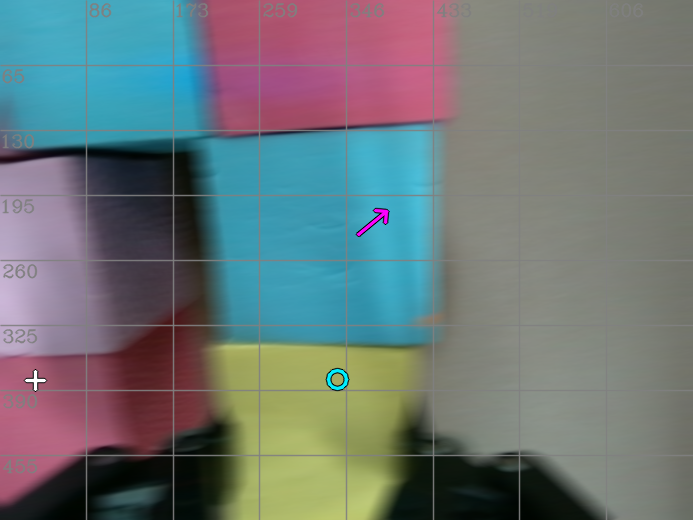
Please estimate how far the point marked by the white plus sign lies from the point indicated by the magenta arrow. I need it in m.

0.121 m

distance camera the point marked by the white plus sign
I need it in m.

0.130 m

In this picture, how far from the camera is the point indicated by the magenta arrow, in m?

0.109 m

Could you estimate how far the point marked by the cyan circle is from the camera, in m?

0.120 m

